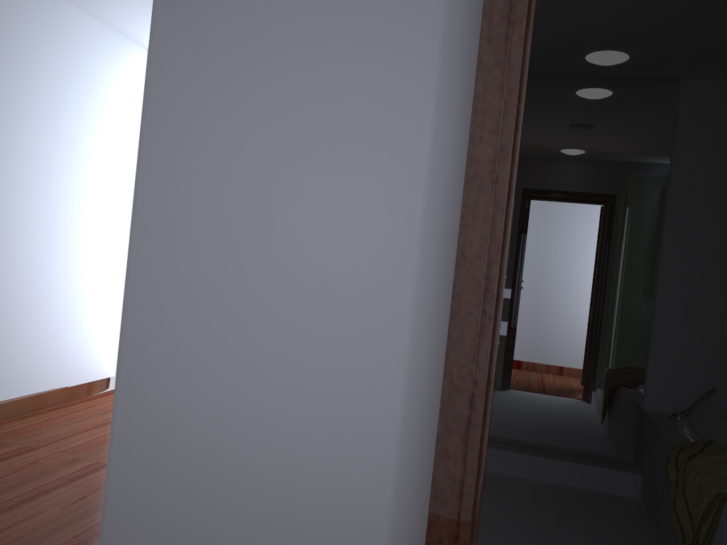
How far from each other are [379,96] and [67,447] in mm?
2819

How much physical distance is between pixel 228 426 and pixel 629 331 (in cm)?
288

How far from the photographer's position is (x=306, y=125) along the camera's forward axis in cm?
130

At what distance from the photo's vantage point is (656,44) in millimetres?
3070

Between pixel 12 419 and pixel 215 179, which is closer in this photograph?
pixel 215 179

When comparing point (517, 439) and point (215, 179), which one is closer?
point (215, 179)

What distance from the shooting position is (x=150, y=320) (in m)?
1.39

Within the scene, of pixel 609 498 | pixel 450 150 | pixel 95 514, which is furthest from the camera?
pixel 609 498

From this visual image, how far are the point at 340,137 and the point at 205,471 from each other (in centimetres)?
76

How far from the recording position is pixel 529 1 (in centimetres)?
117

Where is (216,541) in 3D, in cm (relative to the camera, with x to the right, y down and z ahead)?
(-31, 57, 134)

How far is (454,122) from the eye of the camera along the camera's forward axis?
1225 mm

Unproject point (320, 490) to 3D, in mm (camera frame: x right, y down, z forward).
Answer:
(-88, 445, 1287)

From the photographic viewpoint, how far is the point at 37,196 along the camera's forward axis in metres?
3.68

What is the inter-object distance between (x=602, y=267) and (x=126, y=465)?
9.72 ft

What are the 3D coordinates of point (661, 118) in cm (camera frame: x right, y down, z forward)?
(168, -87, 355)

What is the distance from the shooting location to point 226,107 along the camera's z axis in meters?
1.35

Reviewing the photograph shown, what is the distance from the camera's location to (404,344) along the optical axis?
1.25 metres

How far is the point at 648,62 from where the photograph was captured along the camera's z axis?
3.32 metres

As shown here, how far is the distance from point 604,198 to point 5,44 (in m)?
3.40

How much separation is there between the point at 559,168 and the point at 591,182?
0.20m

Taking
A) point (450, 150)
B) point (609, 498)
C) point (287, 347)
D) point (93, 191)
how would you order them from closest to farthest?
point (450, 150) < point (287, 347) < point (609, 498) < point (93, 191)

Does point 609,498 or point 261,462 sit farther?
point 609,498
